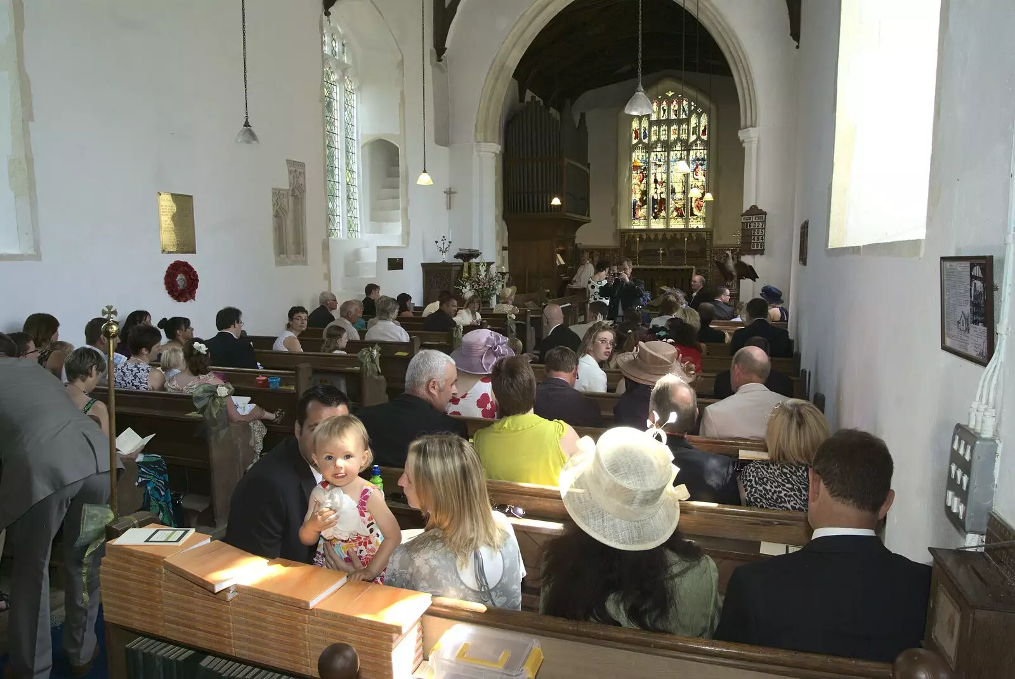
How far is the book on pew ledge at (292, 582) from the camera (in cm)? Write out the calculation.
Opposite edges: (237, 590), (347, 579)
True size ≈ 25.5 cm
Size in pixels = sqrt((347 - 237)^2 + (590 - 579)^2) = 111 px
Focal length ≈ 730 px
Depth = focal length * true size / size in pixels = 730 * 25.5 / 111 = 167.7 cm
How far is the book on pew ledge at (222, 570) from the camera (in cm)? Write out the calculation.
Opposite edges: (164, 567), (268, 561)
True size ≈ 25.2 cm
Size in pixels = sqrt((268 - 164)^2 + (567 - 561)^2) = 104 px
Depth = focal length * true size / size in pixels = 730 * 25.2 / 104 = 176.9 cm
